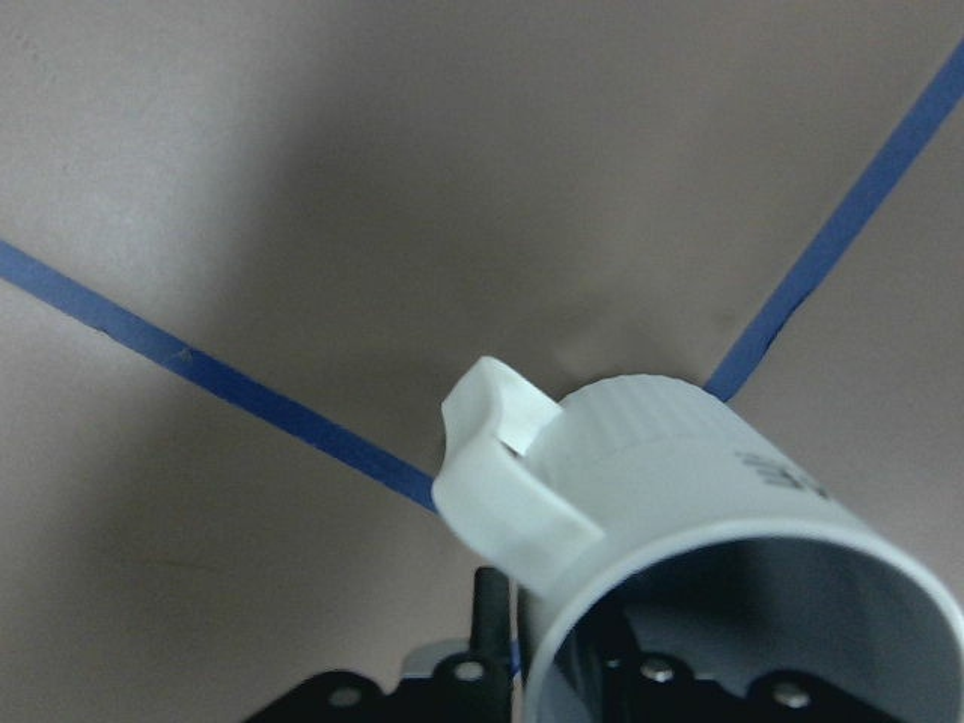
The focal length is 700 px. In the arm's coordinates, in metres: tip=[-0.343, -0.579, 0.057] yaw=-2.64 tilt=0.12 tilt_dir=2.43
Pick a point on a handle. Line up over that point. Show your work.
Handle: at (493, 503)
Where the gripper would land: (540, 614)
Gap right in the image ≈ -0.012 m
Gap up in the image ≈ 0.037 m
Image right, in the arm's axes = (cos(yaw), sin(yaw)) = (cos(-2.64), sin(-2.64)) = (-0.877, -0.481)
Image up, in the arm's axes = (-sin(yaw), cos(yaw)) = (0.481, -0.877)
Move = gap right · image right + gap up · image up = -0.012 · (-0.877, -0.481) + 0.037 · (0.481, -0.877) = (0.028, -0.027) m
Target = tip + move = (-0.343, -0.579) + (0.028, -0.027) = (-0.315, -0.606) m
Length of the move = √(0.028² + (-0.027)²) = 0.039 m
Lined up to begin with (within 0.02 m)? 0.039 ≥ 0.02, so no
